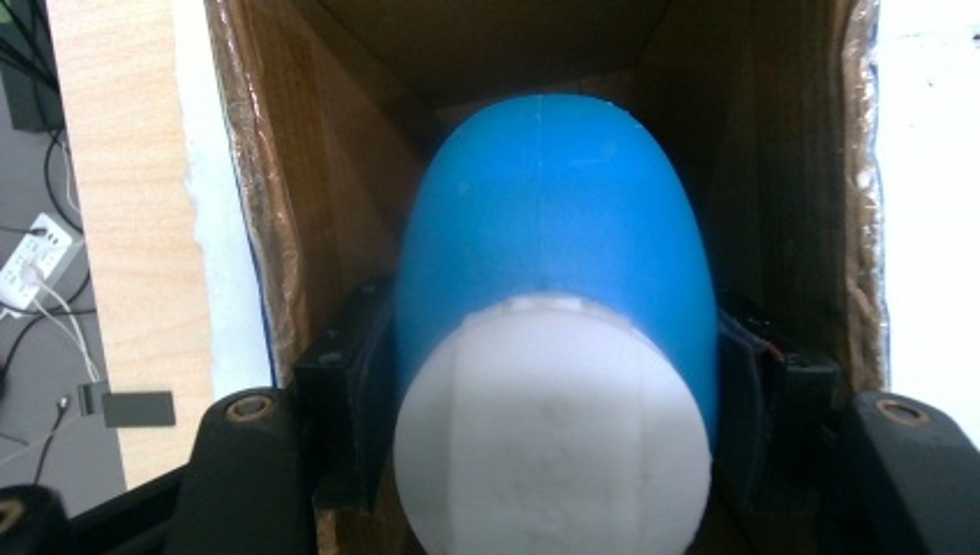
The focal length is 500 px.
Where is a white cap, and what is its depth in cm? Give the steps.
Position in the image: (553, 456)
Opposite edges: (398, 425), (703, 425)
Span in pixels = 703 − 398 = 305 px
Actual span ≈ 3.8 cm
Distance = focal length × actual span ÷ span in pixels = 500 × 3.8 ÷ 305 = 6.2 cm
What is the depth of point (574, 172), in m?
0.079
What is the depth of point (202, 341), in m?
0.288
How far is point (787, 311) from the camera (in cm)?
7.9
